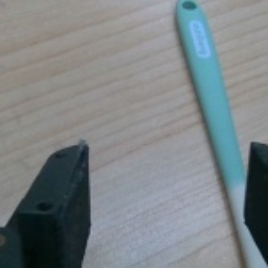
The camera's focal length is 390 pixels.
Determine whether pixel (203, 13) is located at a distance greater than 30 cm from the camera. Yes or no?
no
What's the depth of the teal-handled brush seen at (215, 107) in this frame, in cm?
17.2 cm
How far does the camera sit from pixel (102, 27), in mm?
201 mm
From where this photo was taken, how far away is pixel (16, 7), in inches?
8.1 in
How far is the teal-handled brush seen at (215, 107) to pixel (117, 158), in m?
0.049 m
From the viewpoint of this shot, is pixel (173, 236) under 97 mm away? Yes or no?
no
